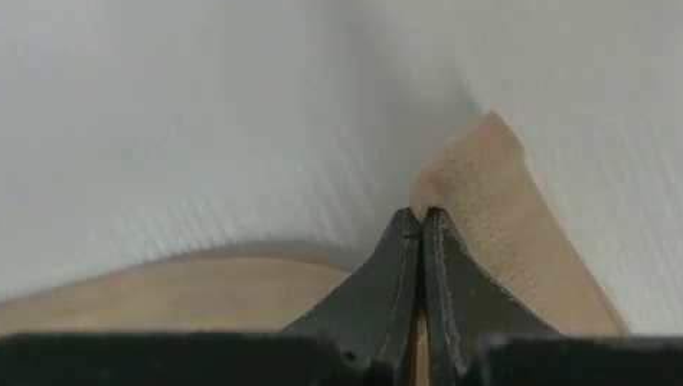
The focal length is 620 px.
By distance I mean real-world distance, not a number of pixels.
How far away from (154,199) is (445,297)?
10.0 cm

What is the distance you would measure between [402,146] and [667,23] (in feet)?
0.255

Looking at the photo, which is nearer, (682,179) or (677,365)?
(677,365)

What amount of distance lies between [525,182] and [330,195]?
0.051 meters

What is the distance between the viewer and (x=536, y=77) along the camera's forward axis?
156mm

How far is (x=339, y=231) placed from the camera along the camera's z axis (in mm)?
165

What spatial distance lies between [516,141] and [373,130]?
0.123ft

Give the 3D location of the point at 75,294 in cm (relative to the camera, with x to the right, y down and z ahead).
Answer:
(-6.7, 2.6, 17.1)

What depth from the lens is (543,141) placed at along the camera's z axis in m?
0.159

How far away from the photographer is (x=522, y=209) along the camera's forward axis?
16.0 cm

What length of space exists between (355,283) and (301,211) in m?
0.068

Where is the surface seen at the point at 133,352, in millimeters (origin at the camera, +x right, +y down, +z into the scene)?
(-11, 9, 36)

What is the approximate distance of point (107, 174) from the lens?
16.6 cm

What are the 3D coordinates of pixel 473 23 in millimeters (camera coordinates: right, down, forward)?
(34, -44, 155)

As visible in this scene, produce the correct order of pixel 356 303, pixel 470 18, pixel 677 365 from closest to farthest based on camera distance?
1. pixel 677 365
2. pixel 356 303
3. pixel 470 18

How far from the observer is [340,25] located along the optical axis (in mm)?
157

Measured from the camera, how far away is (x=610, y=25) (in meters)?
0.153

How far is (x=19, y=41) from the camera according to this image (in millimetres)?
162

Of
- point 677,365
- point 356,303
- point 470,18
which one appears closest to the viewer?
point 677,365

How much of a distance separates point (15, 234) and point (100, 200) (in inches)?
0.89

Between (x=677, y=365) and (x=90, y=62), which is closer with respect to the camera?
(x=677, y=365)

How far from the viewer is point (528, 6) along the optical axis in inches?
6.05

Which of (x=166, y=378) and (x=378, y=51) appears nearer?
(x=166, y=378)
